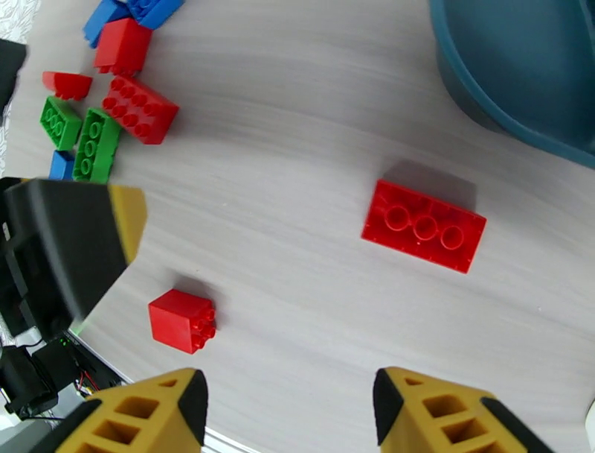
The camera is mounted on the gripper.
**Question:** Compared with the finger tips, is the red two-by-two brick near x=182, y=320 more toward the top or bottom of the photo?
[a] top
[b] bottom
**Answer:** a

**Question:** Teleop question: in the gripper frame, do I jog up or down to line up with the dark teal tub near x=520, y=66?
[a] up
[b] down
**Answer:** a

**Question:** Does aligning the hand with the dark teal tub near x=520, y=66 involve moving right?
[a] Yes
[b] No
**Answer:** a

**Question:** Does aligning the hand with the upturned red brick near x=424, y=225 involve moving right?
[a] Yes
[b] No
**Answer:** a

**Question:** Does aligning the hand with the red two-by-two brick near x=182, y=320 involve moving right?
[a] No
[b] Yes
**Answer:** a

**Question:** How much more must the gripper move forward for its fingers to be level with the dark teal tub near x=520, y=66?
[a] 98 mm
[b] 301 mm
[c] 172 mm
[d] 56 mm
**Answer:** a

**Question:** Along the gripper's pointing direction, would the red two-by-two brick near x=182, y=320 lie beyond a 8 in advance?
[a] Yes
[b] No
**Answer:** b

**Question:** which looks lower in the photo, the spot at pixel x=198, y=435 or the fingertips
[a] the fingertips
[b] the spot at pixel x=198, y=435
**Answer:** b

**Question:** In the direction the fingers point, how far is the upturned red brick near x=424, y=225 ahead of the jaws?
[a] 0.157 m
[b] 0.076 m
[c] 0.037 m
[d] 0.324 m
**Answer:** b

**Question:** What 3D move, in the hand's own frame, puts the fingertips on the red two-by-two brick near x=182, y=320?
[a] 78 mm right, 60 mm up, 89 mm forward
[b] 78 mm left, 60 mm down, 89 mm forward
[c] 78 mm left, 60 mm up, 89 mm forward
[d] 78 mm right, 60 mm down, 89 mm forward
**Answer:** b

